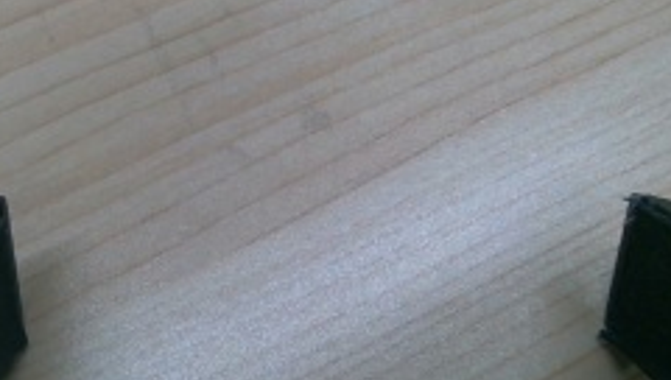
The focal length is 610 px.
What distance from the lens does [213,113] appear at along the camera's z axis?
0.11m

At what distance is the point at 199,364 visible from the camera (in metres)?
0.09

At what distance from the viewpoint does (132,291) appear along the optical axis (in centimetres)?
9.7

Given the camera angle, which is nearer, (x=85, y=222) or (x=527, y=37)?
(x=85, y=222)

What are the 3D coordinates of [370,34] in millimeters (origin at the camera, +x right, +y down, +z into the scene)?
(7, -32, 126)

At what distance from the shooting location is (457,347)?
0.10 metres

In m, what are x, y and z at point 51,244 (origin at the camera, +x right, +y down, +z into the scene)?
(-0.049, 0.009, 0.099)

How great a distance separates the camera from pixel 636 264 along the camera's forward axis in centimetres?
8.6

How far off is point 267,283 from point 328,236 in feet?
0.04

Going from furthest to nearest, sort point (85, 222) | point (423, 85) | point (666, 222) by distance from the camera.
point (423, 85), point (85, 222), point (666, 222)

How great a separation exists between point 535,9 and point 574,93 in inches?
0.84

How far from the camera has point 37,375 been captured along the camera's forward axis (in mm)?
90

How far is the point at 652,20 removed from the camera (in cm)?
13.5

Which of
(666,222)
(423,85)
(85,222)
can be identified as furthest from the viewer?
(423,85)

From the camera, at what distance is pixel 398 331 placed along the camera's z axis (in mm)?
101

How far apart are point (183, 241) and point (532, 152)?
0.07m

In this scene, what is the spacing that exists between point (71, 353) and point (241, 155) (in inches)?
1.77

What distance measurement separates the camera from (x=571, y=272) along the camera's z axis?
109mm

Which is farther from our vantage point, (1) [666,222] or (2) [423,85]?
(2) [423,85]

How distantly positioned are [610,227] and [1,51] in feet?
0.39

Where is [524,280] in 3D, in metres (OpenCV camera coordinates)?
(0.031, 0.015, 0.107)

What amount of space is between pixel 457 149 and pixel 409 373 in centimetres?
4.2

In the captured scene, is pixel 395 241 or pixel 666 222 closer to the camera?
pixel 666 222
